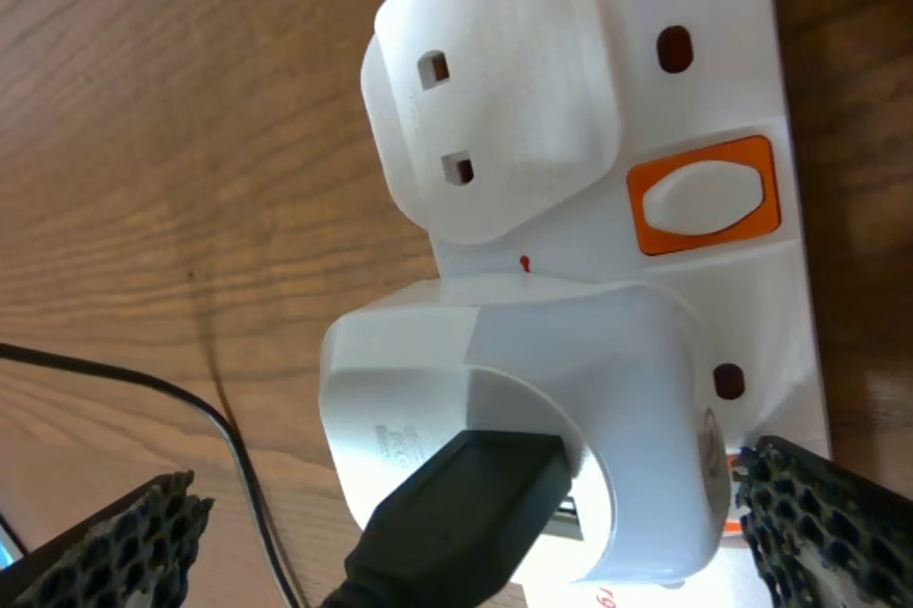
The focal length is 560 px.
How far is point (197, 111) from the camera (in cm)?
17.9
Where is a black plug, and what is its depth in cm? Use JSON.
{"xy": [455, 525], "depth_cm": 5.8}
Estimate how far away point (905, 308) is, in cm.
9.7
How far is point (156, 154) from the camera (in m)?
0.198
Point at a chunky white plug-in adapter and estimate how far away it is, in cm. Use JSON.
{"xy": [489, 89], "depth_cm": 9.4}
